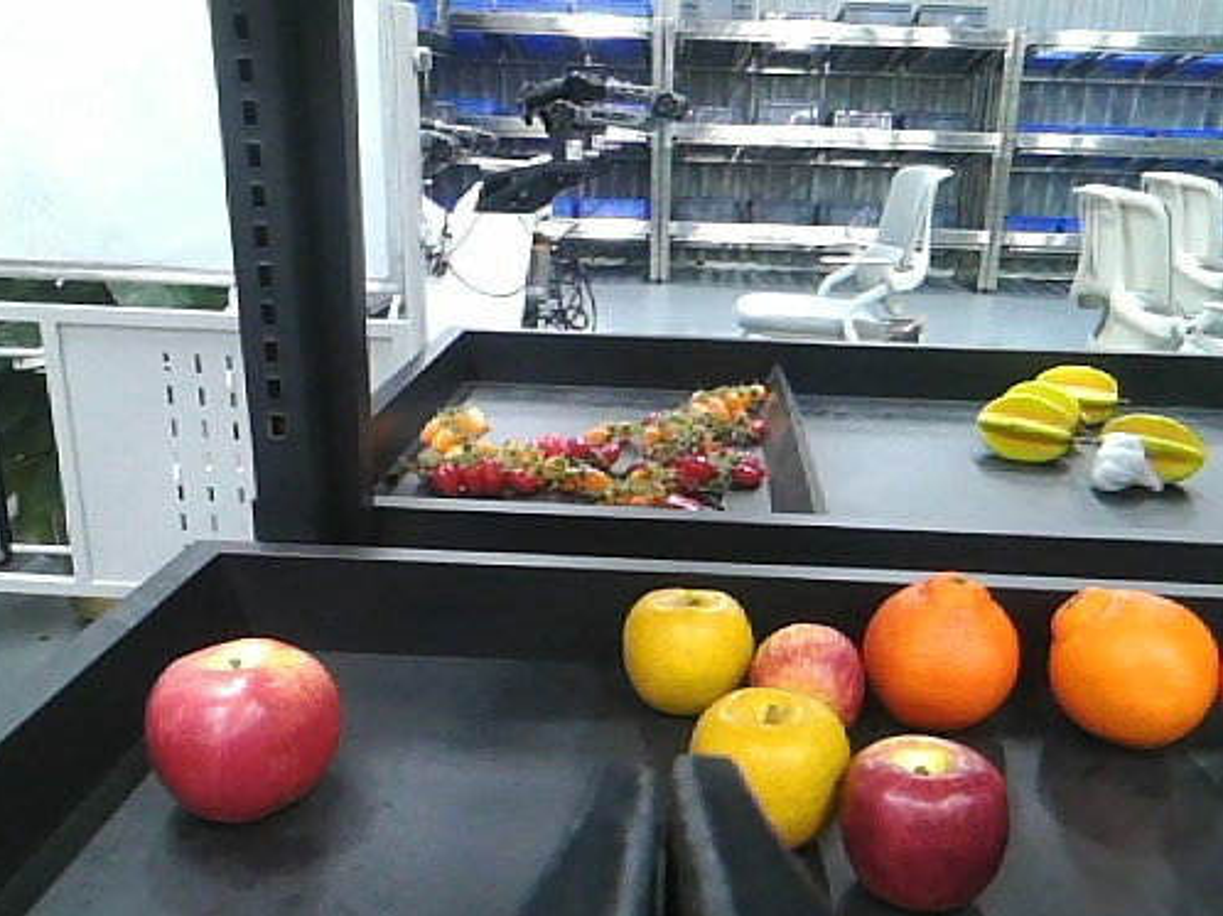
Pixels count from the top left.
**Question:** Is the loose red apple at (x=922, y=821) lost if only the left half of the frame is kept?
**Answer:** Yes.

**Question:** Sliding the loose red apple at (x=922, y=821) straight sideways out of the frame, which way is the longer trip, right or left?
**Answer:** Left.

